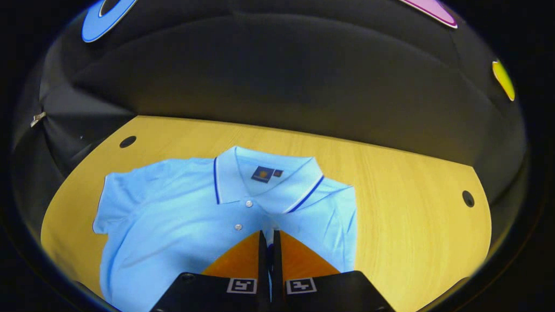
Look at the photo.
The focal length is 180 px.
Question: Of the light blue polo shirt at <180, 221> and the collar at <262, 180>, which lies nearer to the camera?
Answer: The light blue polo shirt.

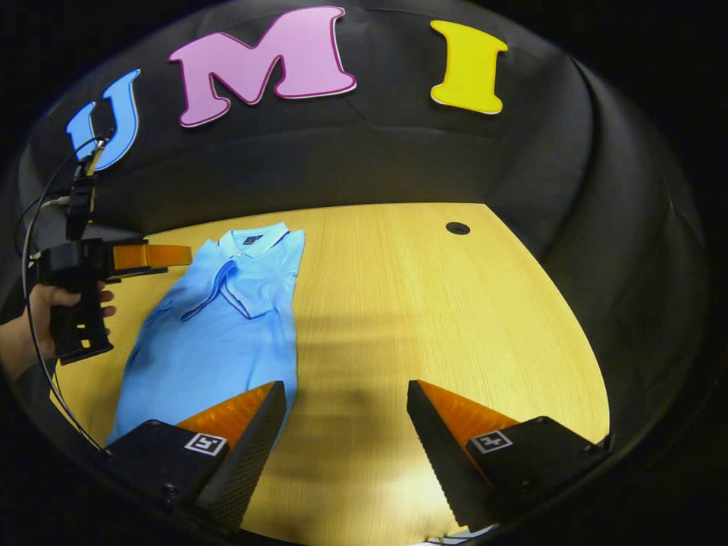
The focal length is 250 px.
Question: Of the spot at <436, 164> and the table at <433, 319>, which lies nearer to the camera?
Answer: The table at <433, 319>.

